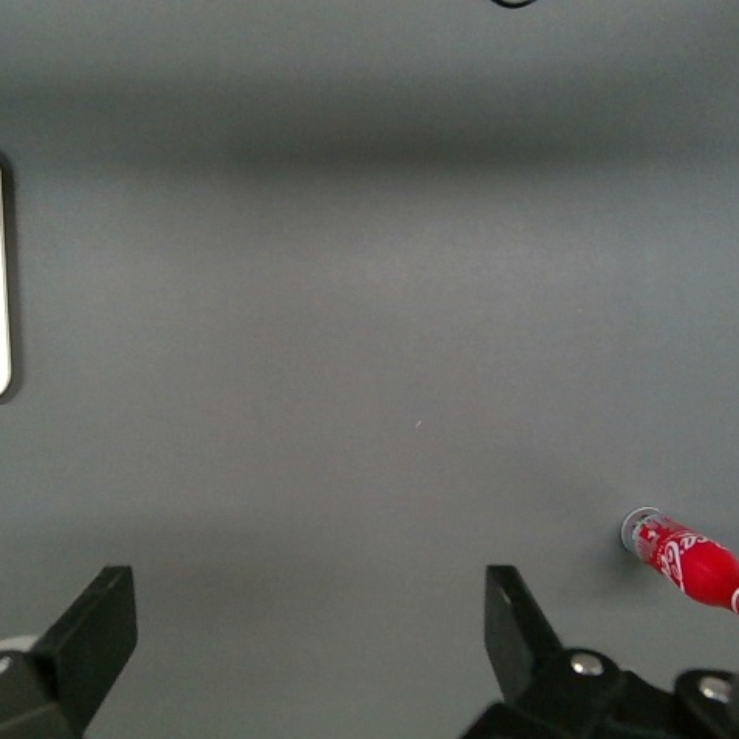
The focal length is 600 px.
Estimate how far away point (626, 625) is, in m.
0.604
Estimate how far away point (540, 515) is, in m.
0.600
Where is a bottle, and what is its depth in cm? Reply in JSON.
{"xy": [702, 568], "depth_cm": 47.6}
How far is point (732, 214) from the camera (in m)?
0.590
